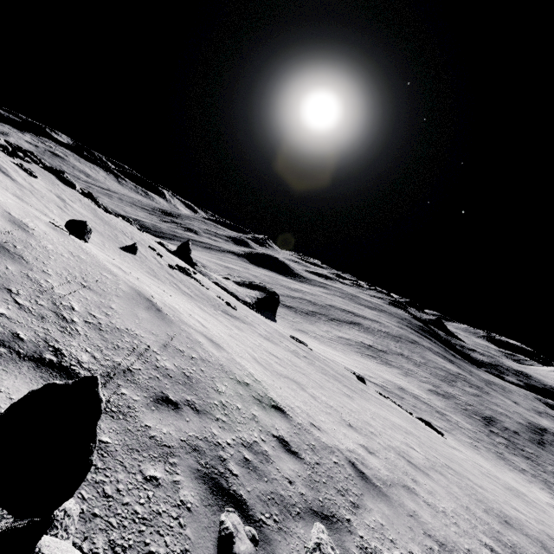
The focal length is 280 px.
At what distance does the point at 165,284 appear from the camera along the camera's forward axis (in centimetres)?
1184

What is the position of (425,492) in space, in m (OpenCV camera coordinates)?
(3.98, 5.80, 7.43)

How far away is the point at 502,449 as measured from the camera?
32594mm

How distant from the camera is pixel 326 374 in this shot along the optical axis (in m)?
15.4

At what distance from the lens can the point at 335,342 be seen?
5484cm

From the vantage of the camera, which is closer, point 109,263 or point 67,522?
point 67,522

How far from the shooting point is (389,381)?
119 ft

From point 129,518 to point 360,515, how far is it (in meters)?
4.06

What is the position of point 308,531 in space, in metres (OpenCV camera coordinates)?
(0.41, 3.27, 3.55)

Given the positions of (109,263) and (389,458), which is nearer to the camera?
(109,263)

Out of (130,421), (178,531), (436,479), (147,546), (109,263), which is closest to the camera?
(147,546)

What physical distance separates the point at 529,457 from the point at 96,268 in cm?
5203

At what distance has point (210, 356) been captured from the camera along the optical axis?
584cm

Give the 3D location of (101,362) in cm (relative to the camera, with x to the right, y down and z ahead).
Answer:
(-226, 110, 357)

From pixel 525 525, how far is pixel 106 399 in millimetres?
14201

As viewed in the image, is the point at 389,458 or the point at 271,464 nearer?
the point at 271,464

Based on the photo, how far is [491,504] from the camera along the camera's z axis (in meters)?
9.62

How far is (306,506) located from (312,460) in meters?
1.20

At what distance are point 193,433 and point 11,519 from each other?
2.06 metres

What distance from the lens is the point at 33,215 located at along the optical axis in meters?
5.49

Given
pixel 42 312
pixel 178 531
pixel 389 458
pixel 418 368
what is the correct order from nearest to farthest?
1. pixel 178 531
2. pixel 42 312
3. pixel 389 458
4. pixel 418 368

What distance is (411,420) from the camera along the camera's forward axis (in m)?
17.0

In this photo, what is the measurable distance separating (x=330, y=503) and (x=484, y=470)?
15.8m
